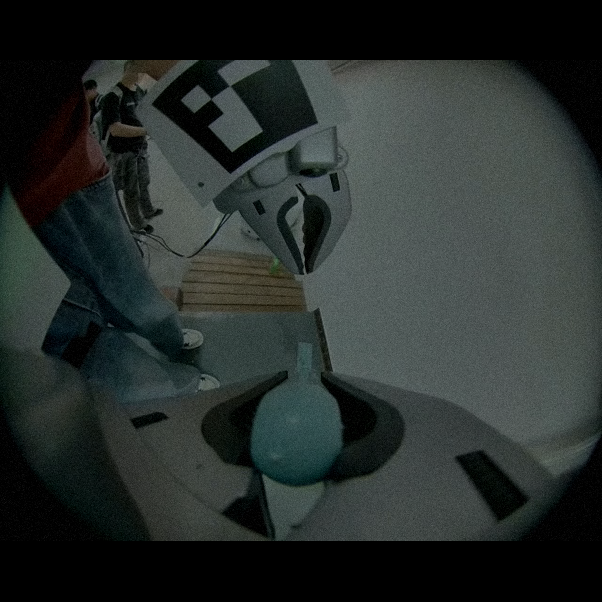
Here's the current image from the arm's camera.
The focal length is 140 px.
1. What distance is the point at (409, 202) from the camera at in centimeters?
Close to 55.5cm.
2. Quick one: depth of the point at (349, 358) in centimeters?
95.2cm from the camera.
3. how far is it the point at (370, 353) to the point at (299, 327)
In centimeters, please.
It's about 61.9cm.
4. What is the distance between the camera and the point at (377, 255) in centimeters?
The depth is 76.7cm.
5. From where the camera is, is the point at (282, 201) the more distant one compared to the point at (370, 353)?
no
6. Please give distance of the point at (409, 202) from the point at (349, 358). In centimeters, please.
roughly 103.8cm
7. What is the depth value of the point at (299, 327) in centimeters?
I'd estimate 122.5cm.
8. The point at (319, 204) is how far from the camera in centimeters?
That's 11.2cm.
